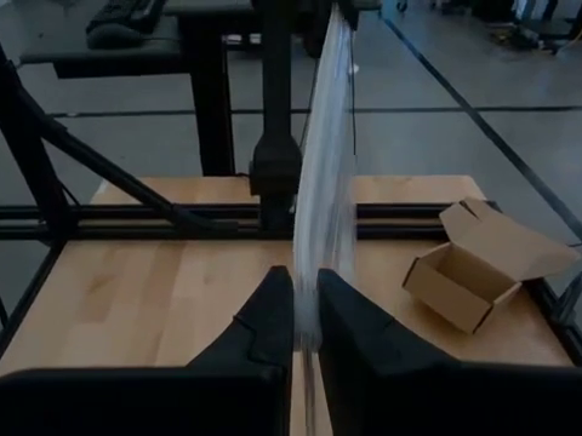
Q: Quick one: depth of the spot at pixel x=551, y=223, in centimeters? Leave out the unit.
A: 185.1
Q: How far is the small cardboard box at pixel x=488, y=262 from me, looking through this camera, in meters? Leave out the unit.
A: 0.564
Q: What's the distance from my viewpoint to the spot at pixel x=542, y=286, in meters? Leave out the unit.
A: 0.578
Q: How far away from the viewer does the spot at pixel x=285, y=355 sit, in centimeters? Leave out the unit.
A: 6.3
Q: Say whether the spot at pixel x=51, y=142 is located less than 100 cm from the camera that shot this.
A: yes
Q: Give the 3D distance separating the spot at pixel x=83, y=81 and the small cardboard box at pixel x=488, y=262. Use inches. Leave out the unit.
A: 126.4
